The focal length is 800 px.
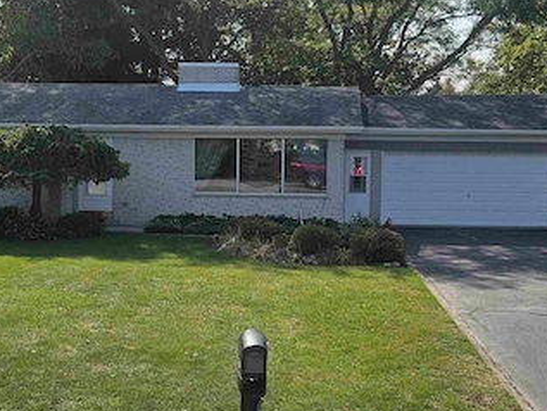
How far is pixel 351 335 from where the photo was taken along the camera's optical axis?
8341mm

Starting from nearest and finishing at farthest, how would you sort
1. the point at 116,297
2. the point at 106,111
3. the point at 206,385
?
1. the point at 206,385
2. the point at 116,297
3. the point at 106,111

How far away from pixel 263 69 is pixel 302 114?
13.3 metres

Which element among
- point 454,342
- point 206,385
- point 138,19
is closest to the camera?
point 206,385

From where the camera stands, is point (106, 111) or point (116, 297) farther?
point (106, 111)

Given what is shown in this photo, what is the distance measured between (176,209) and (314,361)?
11985 millimetres

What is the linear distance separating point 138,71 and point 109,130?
46.5 feet

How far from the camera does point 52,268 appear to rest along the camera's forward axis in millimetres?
12047

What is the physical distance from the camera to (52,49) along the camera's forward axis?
28.1m

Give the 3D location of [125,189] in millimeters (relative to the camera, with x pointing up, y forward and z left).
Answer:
(395, 18948, 3582)

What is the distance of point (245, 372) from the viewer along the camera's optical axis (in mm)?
4678

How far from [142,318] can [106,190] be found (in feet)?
34.4

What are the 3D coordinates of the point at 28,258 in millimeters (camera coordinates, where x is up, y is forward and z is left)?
(-898, 13287, 4177)

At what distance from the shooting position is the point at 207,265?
1307cm

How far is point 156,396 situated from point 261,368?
1842 mm

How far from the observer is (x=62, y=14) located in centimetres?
2815

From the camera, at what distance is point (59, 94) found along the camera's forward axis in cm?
2110

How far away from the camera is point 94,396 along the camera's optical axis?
6161 mm

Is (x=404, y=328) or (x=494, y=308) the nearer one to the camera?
(x=404, y=328)

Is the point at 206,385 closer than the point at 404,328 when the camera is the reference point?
Yes

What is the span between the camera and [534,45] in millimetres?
32629

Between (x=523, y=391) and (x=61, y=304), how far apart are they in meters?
5.17

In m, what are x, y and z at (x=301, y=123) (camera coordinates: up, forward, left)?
(1.91, 18.62, -0.63)
